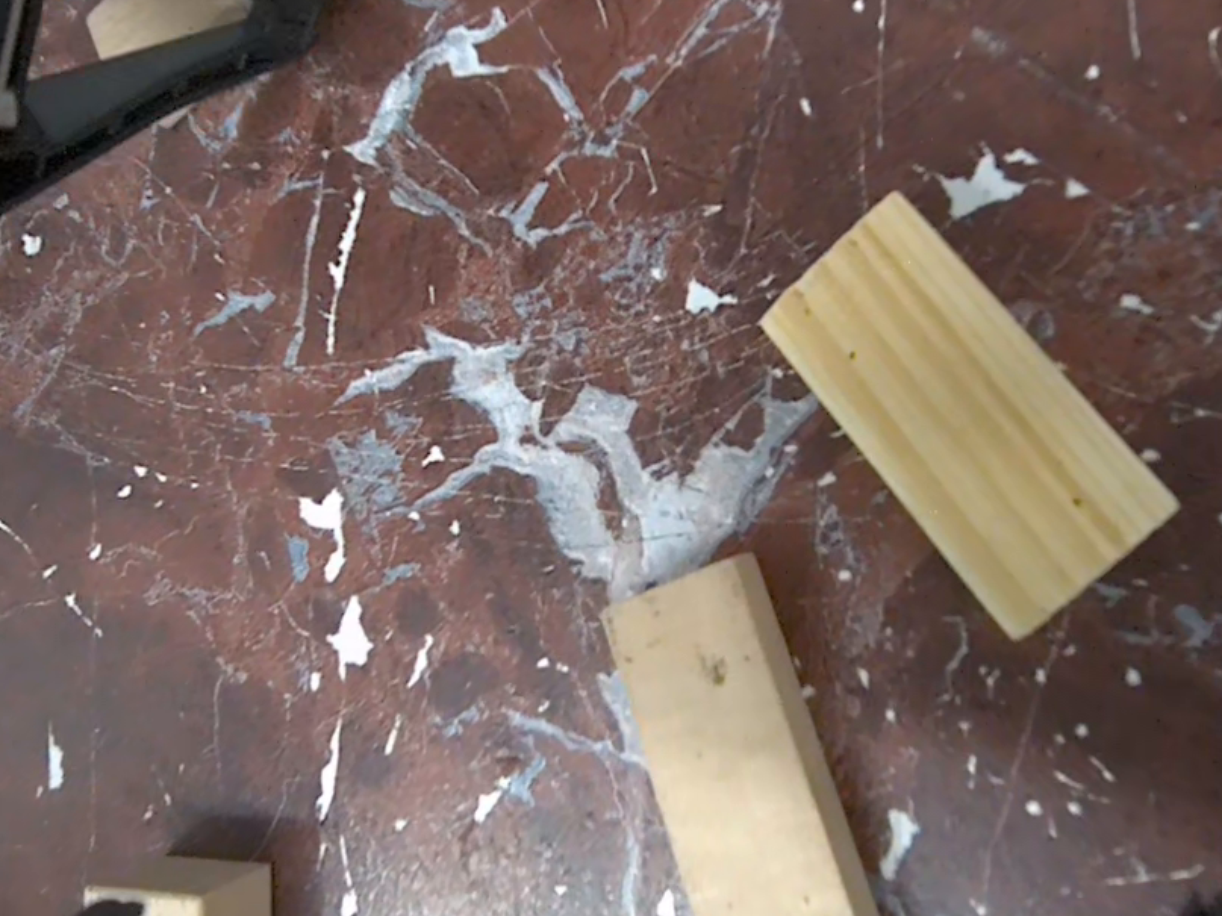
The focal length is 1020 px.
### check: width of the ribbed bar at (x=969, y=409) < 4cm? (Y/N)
Y.

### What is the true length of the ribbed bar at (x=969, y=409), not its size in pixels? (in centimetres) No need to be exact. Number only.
6

